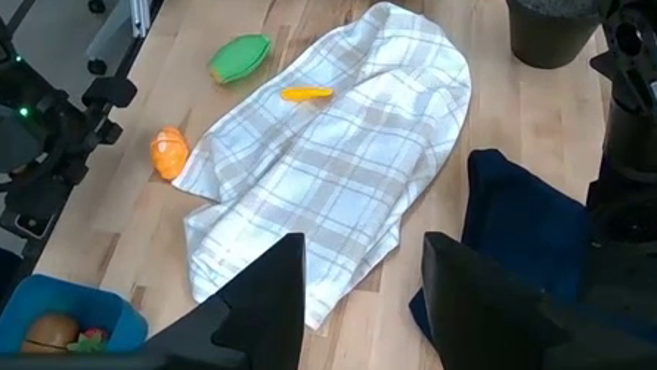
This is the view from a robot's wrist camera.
### How far back from the lens is the spot at pixel (2, 80)?
1) 0.206 m
2) 0.377 m
2

### Depth estimate for the spot at pixel (309, 248), please.
1) 0.254 m
2) 0.951 m
3) 0.491 m
4) 0.131 m
3

### At what distance from the camera does the spot at pixel (8, 121) appear?
1) 0.247 m
2) 0.375 m
3) 0.569 m
4) 0.163 m
2

### Which one is farther, camera-wise: the spot at pixel (417, 186) or the spot at pixel (145, 75)?
1) the spot at pixel (417, 186)
2) the spot at pixel (145, 75)
2

